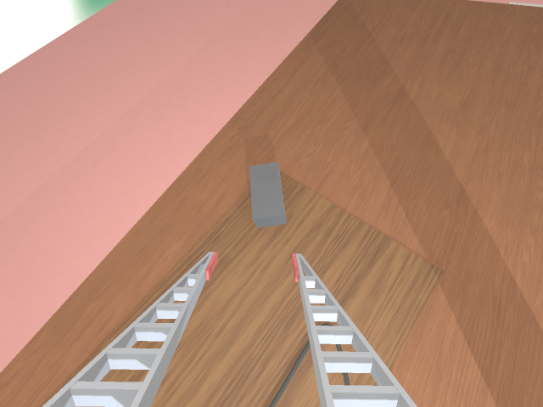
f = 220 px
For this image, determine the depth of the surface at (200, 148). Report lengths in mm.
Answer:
1727 millimetres.
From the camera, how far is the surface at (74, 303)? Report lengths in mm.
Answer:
343 millimetres.
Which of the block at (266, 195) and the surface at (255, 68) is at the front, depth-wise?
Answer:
The block at (266, 195).
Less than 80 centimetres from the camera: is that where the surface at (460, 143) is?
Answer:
Yes.
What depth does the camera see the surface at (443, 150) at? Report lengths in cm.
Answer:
38.0 centimetres.
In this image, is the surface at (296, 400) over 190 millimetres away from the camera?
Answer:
Yes.
